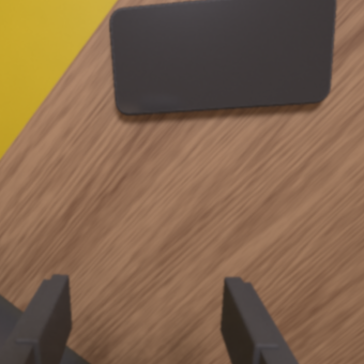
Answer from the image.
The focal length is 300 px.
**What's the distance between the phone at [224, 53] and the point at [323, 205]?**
13.0cm.

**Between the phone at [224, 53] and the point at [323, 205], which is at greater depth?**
The point at [323, 205].

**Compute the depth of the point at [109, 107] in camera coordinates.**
20.4cm.

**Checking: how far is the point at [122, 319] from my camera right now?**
24.2cm.

